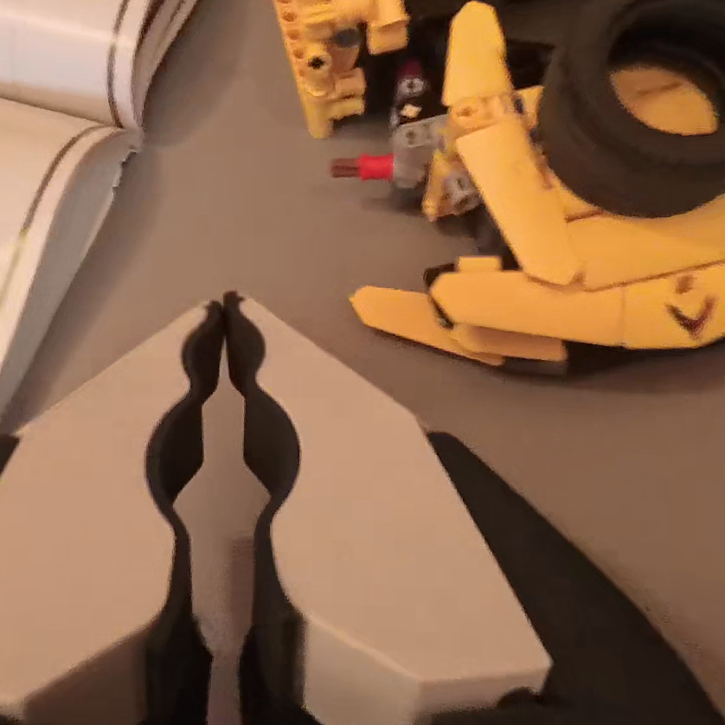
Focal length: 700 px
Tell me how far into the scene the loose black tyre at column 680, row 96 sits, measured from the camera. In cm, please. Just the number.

16

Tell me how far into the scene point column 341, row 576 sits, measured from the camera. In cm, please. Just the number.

8

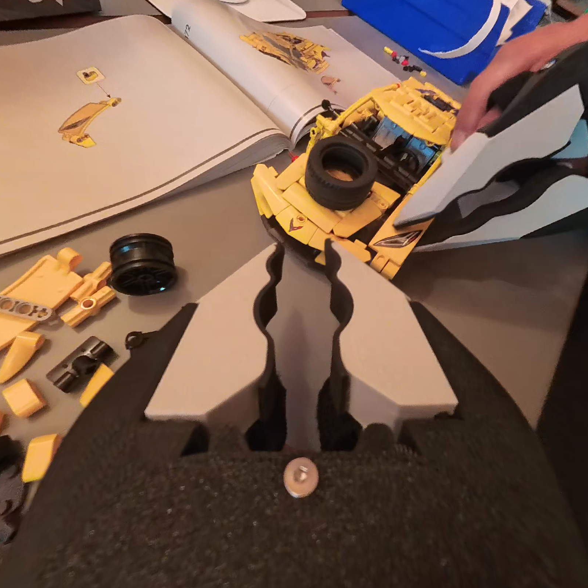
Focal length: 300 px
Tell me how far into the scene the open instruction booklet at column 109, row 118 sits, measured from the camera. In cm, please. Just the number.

22

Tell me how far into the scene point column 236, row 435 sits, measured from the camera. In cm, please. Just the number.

6

